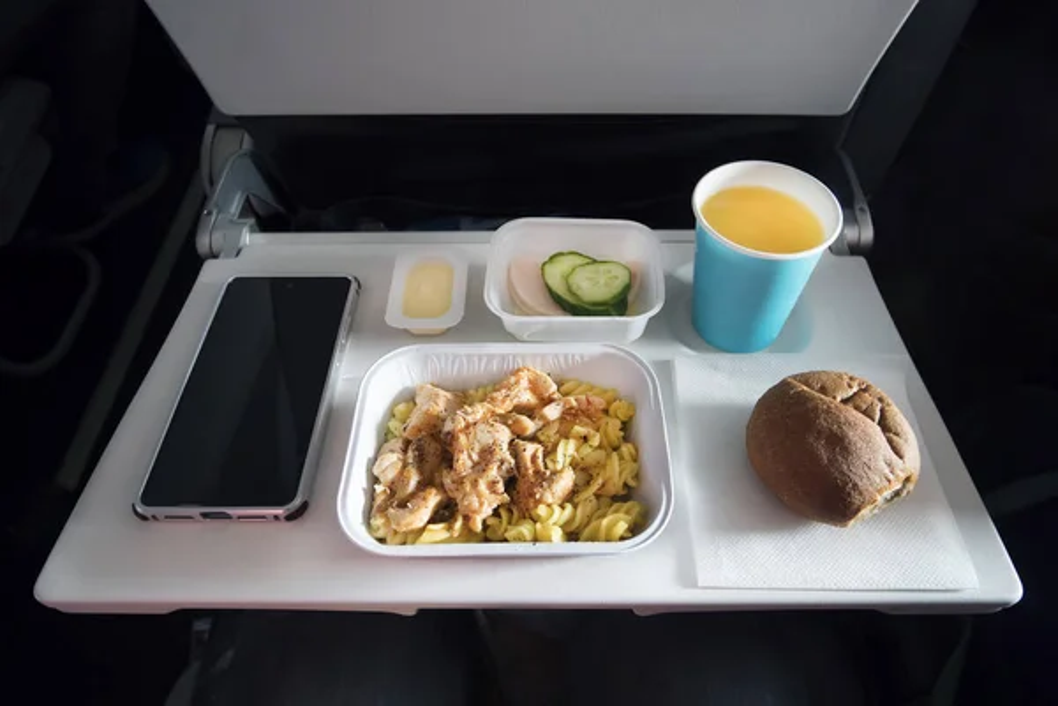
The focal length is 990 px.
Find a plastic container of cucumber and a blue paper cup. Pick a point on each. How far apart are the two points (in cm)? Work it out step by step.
Plastic container of cucumber: at (582, 240), depth ≈ 57.9 cm
Blue paper cup: at (750, 274), depth ≈ 50.2 cm
Gap in the image plane ≈ 8.5 cm
Depth gap = 57.9 - 50.2 = 7.7 cm
Total distance = √(gap in the image plane² + depth gap²) = √(8.5² + 7.7²) = 11.5 cm
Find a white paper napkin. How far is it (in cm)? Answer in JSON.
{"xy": [767, 525], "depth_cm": 48.0}
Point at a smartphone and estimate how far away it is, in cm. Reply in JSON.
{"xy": [253, 405], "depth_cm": 51.9}
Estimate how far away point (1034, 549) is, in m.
0.570
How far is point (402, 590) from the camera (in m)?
0.461
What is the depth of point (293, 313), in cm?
56.3
